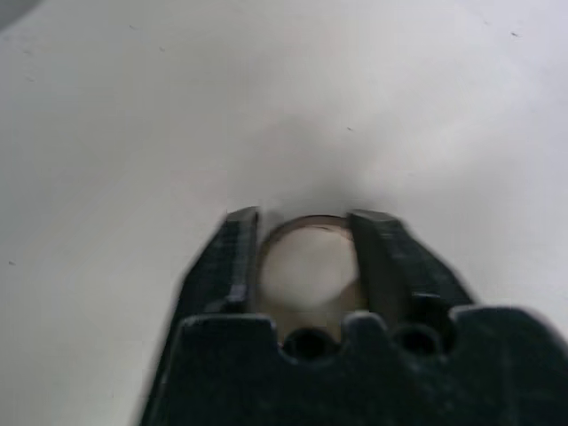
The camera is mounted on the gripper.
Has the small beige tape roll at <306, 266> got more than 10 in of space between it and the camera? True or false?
False
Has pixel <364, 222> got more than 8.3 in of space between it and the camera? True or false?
False
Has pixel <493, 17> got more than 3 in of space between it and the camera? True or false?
True
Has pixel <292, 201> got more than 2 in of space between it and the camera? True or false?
True
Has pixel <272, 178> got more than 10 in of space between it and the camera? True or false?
False
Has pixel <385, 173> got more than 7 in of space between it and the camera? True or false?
False
